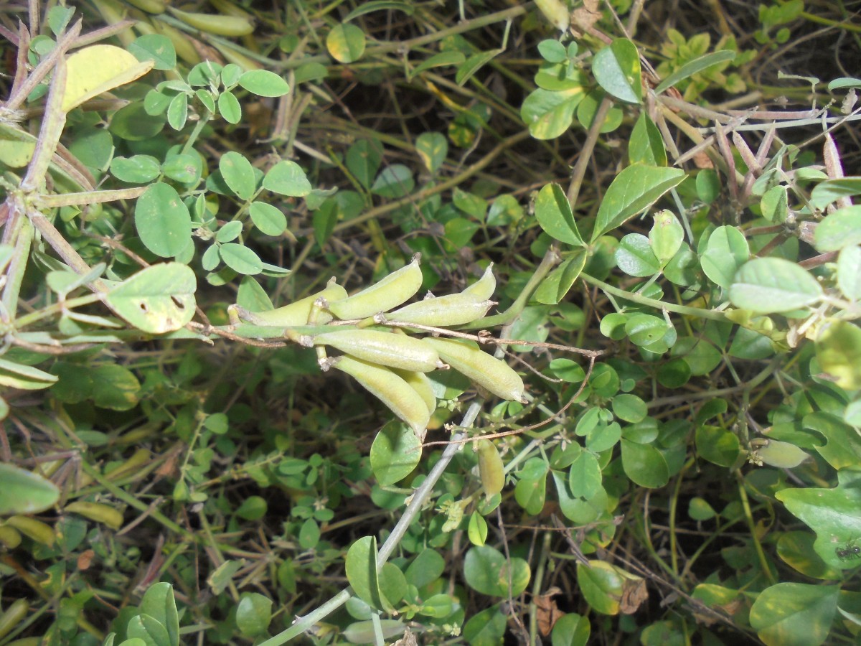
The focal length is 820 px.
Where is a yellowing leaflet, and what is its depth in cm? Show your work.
Pixel: (99, 72)
Opposite edges: (63, 93), (151, 60)
Apparent size = √((151 − 63)² + (93 − 60)²) = 94 px
Physical size ≈ 2.8 cm
Distance from the camera = focal length × physical size / apparent size = 820 × 2.8 / 94 = 24.4 cm
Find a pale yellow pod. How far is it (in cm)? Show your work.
Pixel: (382, 349)
Opposite edges: (315, 335), (444, 364)
Apparent size = √((444 − 315)² + (364 − 335)²) = 132 px
Physical size ≈ 3.8 cm
Distance from the camera = focal length × physical size / apparent size = 820 × 3.8 / 132 = 23.6 cm
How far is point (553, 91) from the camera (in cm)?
33.6
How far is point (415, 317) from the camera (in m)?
0.25
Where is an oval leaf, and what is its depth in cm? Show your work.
Pixel: (773, 286)
Opposite edges: (730, 286), (821, 288)
Apparent size = √((821 − 730)² + (288 − 286)²) = 91 px
Physical size ≈ 2.2 cm
Distance from the camera = focal length × physical size / apparent size = 820 × 2.2 / 91 = 19.8 cm
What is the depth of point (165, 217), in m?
0.27
